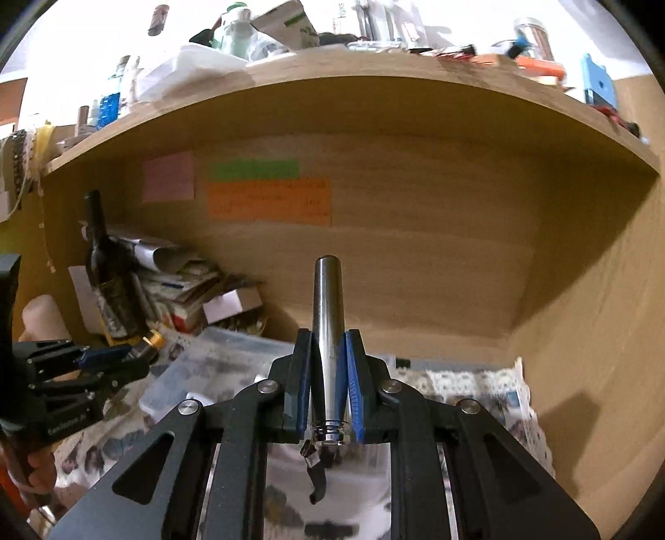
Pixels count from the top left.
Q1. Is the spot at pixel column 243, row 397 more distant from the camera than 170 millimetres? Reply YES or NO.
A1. NO.

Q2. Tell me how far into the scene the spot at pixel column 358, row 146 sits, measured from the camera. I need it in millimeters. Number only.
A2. 303

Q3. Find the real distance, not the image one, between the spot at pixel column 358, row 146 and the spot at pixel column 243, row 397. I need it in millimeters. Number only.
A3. 316

